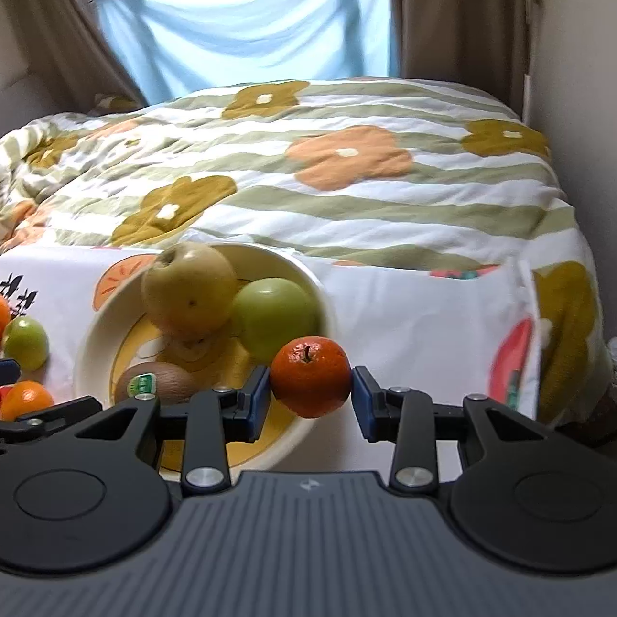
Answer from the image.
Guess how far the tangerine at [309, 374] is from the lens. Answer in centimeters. 12.5 centimeters
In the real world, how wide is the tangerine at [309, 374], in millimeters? 30 millimeters
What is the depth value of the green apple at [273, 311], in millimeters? 218 millimeters
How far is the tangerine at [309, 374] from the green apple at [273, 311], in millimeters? 97 millimeters
